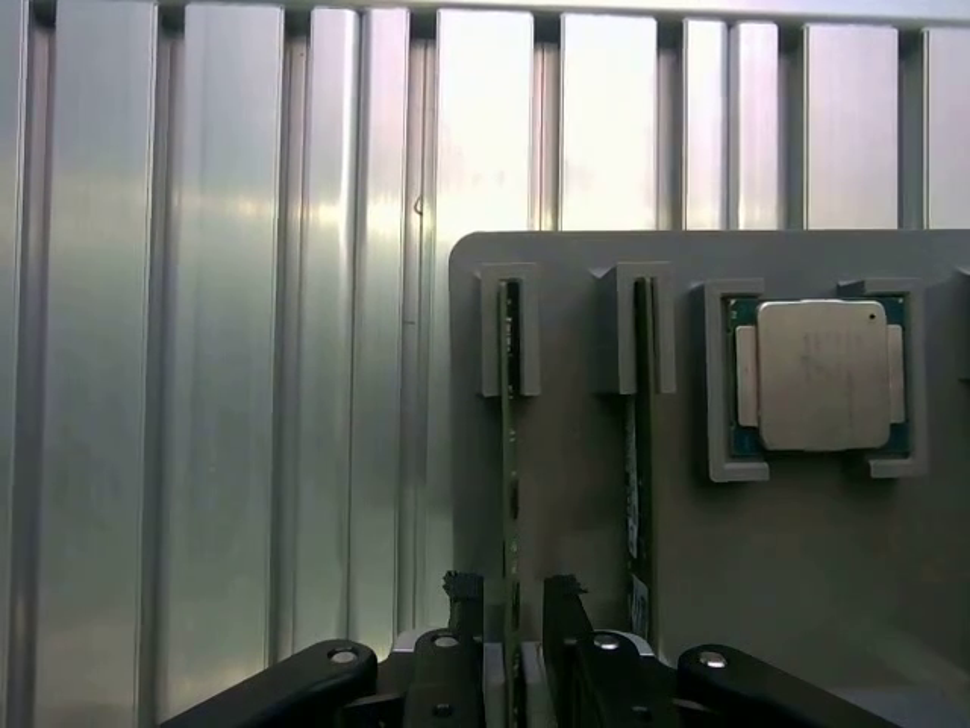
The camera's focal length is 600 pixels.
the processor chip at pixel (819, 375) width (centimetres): 5
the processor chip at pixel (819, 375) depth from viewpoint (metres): 0.17
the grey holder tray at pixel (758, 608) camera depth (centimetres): 18
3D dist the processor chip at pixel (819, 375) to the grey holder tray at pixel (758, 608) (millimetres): 73
